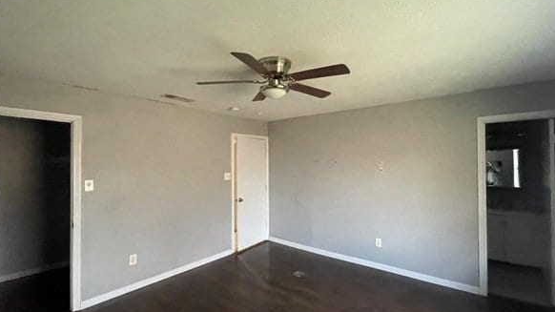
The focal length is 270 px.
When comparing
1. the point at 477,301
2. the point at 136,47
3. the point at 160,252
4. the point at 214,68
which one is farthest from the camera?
the point at 160,252

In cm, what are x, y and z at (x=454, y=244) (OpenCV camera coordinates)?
(210, 106, 315)

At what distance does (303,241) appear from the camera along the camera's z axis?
463cm

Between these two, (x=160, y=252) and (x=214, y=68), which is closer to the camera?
(x=214, y=68)

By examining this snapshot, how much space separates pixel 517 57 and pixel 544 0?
35.3 inches

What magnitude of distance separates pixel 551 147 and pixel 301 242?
137 inches

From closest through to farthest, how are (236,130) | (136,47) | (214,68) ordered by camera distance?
(136,47), (214,68), (236,130)

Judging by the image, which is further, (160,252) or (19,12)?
(160,252)

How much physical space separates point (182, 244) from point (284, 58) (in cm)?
297

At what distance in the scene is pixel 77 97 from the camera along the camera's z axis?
111 inches

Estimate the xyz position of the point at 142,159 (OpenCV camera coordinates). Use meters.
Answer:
(-1.65, 0.05, 3.35)

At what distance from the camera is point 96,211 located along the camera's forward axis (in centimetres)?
294

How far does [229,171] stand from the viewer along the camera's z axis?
447 cm

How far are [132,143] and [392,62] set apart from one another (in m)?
2.93

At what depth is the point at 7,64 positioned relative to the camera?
2.16m

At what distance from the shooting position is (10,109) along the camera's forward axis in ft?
7.96

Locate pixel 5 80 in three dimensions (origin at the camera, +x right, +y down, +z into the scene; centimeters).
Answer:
(-238, -66, 242)

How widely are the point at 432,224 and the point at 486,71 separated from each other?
1.88m

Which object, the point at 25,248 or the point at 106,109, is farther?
the point at 25,248

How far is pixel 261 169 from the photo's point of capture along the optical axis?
5017mm

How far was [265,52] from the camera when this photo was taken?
191cm

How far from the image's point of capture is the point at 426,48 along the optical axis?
188 cm

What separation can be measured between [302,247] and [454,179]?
258cm
